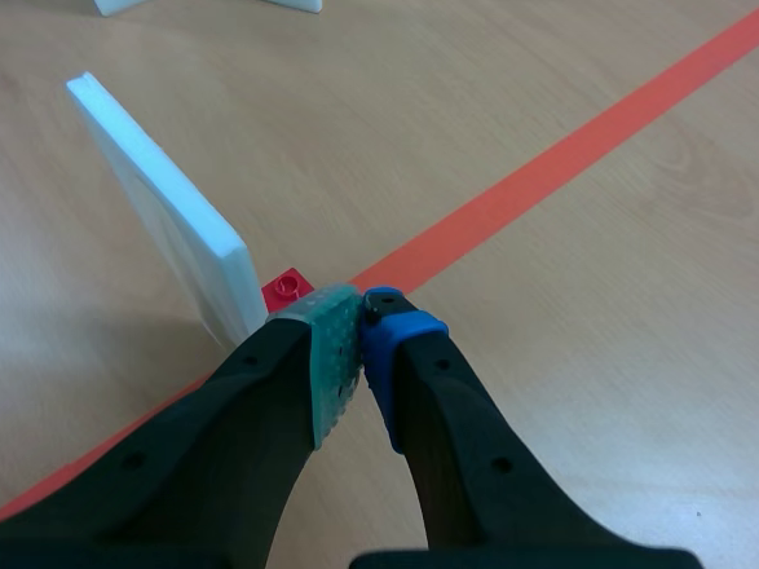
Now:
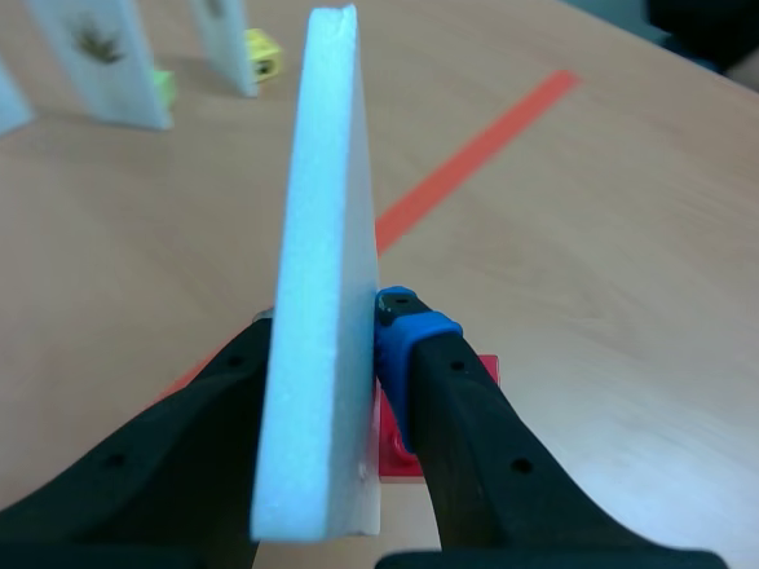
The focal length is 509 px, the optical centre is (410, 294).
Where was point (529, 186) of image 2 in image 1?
[758, 122]
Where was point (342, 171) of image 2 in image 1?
moved
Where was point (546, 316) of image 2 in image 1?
out of view
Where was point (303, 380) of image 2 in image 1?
moved
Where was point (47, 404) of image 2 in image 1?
[175, 304]
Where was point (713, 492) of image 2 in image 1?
out of view
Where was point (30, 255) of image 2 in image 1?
[166, 136]
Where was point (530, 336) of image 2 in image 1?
[757, 310]
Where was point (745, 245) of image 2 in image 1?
out of view
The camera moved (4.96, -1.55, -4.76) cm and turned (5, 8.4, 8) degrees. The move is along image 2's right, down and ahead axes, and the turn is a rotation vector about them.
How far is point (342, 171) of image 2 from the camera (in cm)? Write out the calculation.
Match in image 1: it moved, so can't triangulate
Estimated depth: about 7.7 cm
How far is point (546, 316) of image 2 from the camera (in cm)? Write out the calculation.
Match in image 1: out of view, so can't triangulate
Estimated depth: about 28.6 cm
